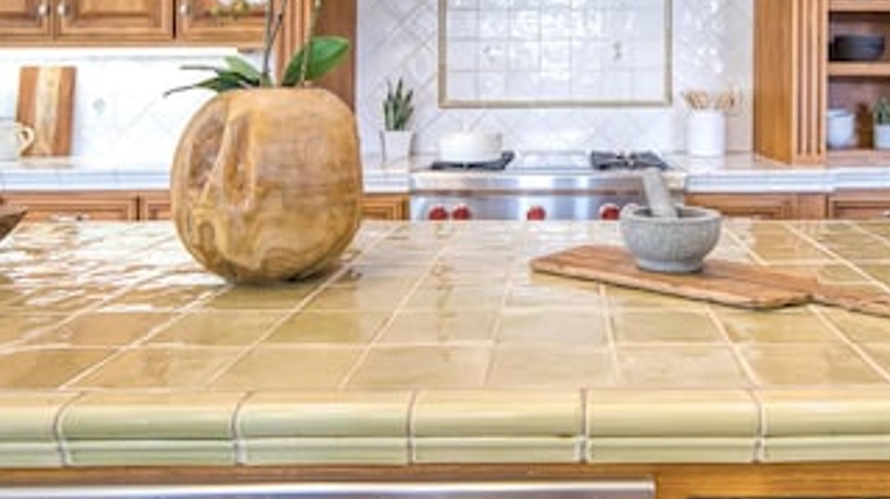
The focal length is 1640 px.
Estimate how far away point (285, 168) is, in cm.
206.8
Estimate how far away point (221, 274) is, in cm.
212.4
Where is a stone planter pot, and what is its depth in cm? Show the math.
Pixel: (266, 185)
Endpoints: (216, 271), (322, 90)
Apparent size = sqrt((322 - 216)^2 + (271 - 90)^2) = 210 px
Physical size: about 26.6 cm
Distance = focal length * physical size / apparent size = 1640 * 26.6 / 210 = 207.7 cm
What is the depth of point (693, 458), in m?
1.65
